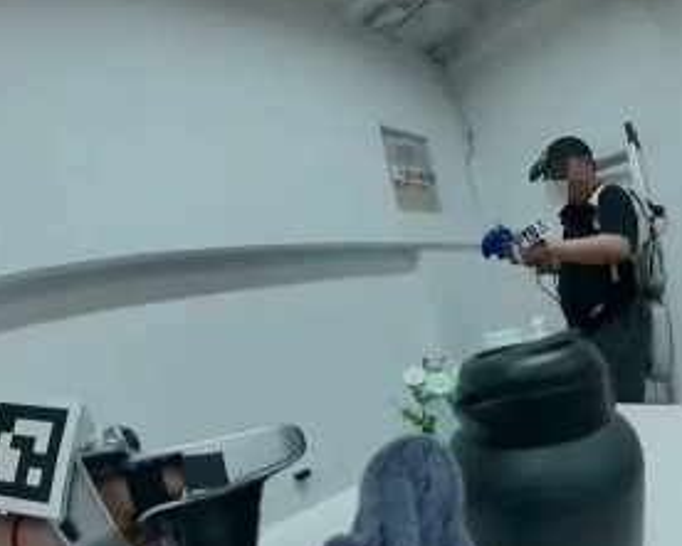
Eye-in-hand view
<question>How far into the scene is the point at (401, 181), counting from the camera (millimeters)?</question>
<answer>2411 mm</answer>
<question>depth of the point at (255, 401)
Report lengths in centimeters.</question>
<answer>162.9 cm</answer>
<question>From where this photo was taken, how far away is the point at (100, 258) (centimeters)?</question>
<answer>132.5 cm</answer>
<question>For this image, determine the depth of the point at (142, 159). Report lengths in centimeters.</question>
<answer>152.0 cm</answer>
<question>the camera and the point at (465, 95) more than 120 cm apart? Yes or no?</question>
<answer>Yes</answer>
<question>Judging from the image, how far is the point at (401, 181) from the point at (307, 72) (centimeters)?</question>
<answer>85.1 cm</answer>
